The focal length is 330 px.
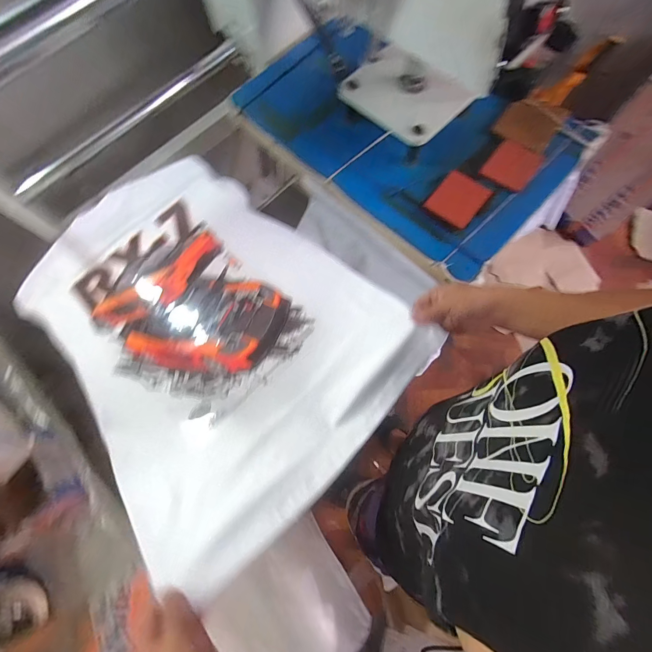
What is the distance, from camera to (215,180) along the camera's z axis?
68.5 cm

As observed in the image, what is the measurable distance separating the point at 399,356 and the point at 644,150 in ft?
4.322

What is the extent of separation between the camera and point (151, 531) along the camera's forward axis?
417 millimetres

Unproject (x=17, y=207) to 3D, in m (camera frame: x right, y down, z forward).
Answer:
(-0.538, -0.207, 0.578)

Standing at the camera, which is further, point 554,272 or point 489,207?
point 554,272

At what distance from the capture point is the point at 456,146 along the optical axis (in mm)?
618

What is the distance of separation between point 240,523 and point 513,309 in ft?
1.492

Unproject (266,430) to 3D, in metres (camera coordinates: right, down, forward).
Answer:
(-0.091, 0.159, 0.507)

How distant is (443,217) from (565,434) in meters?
0.443

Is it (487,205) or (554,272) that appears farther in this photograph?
(554,272)

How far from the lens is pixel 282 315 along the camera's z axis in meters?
0.585

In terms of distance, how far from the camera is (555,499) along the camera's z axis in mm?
194

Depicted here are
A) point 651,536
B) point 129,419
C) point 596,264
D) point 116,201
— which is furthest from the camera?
point 596,264

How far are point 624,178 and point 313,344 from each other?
57.70 inches

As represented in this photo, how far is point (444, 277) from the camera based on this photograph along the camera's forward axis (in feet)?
1.839

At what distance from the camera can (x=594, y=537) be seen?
169 millimetres

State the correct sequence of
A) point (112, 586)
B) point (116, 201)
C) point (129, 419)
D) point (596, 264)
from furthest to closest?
point (596, 264), point (116, 201), point (112, 586), point (129, 419)

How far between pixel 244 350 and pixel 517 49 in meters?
0.566

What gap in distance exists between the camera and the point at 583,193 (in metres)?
1.359

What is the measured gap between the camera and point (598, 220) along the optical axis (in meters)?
1.510

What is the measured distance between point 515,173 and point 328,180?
332 millimetres

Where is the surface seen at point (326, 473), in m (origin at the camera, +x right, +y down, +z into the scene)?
(0.001, 0.206, 0.465)

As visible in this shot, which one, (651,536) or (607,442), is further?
(607,442)
